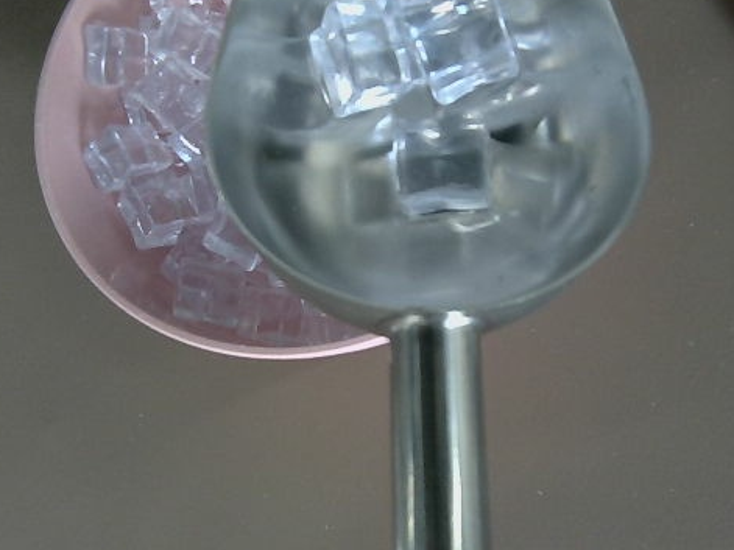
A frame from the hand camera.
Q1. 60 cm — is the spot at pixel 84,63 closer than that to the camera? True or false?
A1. true

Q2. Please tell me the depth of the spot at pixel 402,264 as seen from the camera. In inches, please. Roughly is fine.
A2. 5

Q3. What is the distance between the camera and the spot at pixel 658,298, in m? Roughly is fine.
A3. 0.30

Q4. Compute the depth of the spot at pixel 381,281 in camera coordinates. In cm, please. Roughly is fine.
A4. 14

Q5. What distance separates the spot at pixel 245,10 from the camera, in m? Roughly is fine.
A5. 0.17

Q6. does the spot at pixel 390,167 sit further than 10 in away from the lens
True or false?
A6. false

